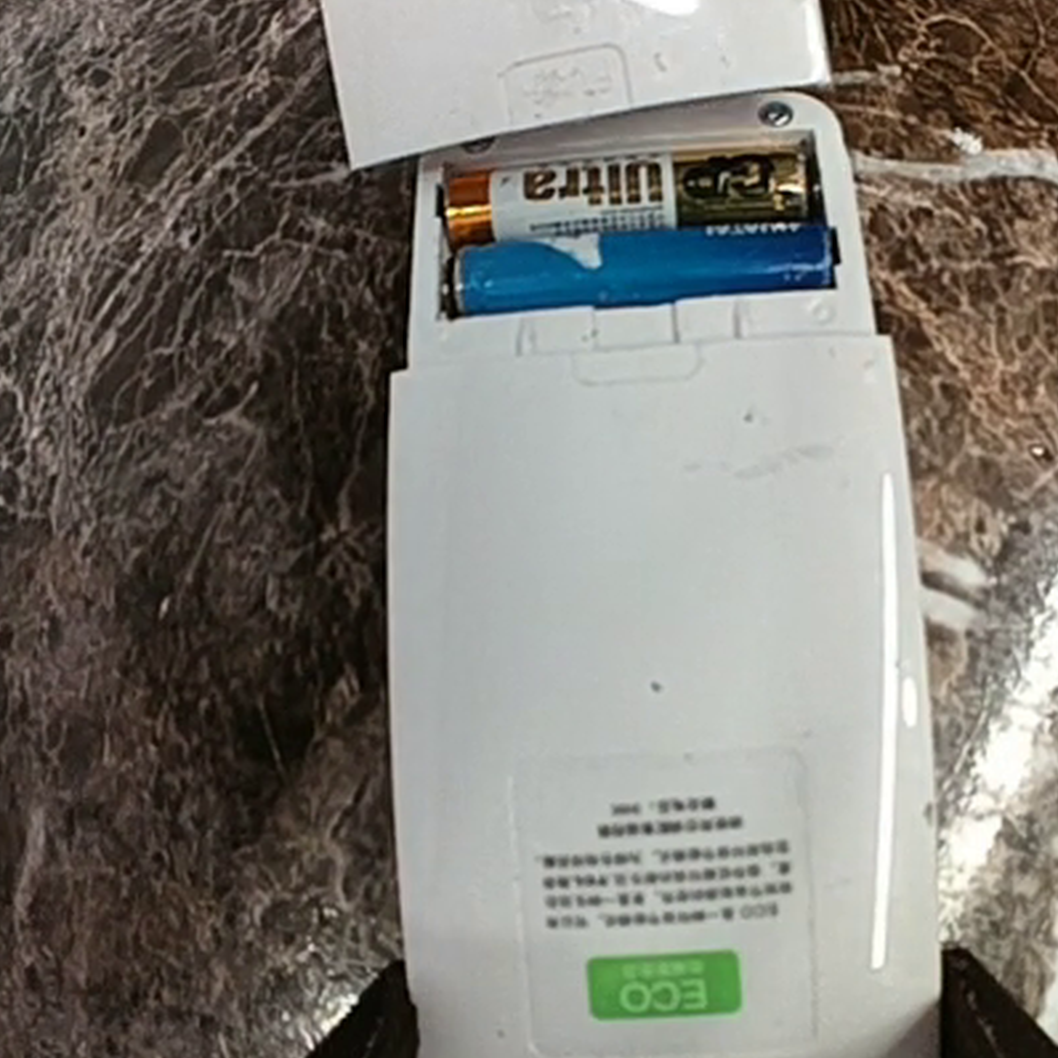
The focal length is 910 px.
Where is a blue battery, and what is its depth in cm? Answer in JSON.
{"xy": [634, 267], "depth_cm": 9.9}
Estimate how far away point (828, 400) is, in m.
0.093
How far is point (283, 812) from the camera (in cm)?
10.0
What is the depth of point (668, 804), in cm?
8.5
